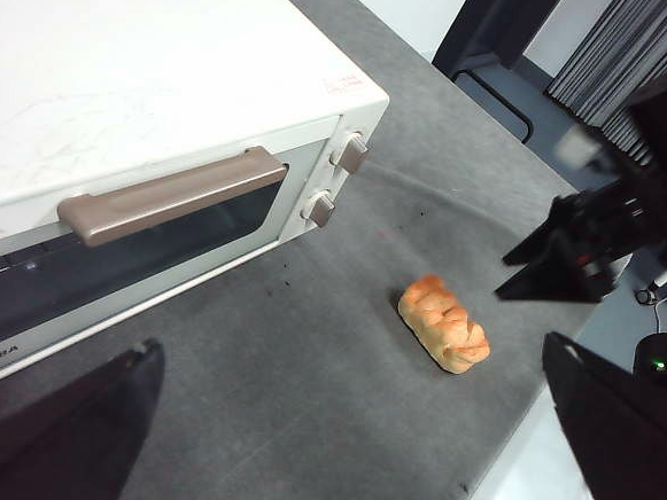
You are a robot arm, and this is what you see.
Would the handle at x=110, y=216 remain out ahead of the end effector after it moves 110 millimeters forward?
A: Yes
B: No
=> A: Yes
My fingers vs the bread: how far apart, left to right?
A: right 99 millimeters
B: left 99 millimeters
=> A: right 99 millimeters
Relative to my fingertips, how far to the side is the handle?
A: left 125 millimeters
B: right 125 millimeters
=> A: left 125 millimeters
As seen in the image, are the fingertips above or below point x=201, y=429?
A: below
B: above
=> B: above
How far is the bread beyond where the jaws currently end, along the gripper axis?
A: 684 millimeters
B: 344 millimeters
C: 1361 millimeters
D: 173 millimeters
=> B: 344 millimeters
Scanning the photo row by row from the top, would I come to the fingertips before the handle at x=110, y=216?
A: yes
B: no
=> B: no
